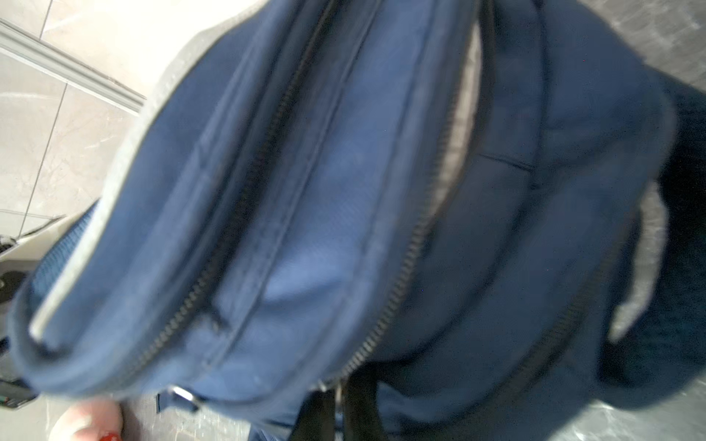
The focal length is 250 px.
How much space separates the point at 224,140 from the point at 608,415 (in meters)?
0.227

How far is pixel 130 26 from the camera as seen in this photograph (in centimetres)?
41.3

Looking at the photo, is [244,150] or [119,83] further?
[119,83]

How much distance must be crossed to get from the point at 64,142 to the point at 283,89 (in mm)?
723

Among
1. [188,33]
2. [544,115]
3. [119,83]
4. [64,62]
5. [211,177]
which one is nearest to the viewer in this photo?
[211,177]

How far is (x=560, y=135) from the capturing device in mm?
98

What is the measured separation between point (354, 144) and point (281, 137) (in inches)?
0.73

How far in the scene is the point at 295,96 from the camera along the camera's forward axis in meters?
0.063

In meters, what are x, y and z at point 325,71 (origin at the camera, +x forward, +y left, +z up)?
(0.062, 0.004, 0.035)

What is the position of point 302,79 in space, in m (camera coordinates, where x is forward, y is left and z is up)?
(0.063, 0.010, 0.034)

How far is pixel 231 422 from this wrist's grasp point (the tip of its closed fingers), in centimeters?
29.6

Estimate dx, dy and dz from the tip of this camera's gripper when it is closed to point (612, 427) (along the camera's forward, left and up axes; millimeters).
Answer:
(42, -151, -57)

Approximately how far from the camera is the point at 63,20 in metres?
0.417

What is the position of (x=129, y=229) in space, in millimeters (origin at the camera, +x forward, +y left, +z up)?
(58, 49, -2)

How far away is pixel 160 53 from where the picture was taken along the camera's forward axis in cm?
46.2

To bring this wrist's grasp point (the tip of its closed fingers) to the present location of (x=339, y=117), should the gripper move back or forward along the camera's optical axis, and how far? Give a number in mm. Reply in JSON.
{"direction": "back", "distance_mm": 35}

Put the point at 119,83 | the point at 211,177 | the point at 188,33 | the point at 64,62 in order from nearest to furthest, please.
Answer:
the point at 211,177
the point at 188,33
the point at 64,62
the point at 119,83

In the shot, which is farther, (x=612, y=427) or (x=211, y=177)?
(x=612, y=427)

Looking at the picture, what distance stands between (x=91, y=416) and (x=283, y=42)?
629mm

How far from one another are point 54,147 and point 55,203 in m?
0.106

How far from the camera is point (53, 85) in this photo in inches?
19.55

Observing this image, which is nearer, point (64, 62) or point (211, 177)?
point (211, 177)

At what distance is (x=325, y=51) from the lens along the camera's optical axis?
63mm

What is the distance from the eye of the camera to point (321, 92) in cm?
6.1

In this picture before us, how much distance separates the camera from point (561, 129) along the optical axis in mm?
98

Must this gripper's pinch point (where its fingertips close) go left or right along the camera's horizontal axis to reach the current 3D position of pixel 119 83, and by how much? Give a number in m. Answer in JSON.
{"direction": "left", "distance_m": 0.499}
